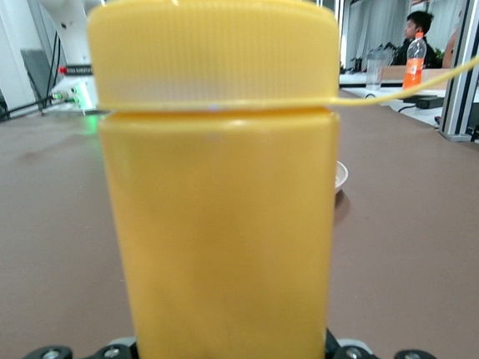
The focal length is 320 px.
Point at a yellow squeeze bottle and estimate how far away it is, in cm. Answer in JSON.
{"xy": [219, 133], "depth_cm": 7.1}
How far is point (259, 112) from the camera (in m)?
0.074
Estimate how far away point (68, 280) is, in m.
0.253
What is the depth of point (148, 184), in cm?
7.6
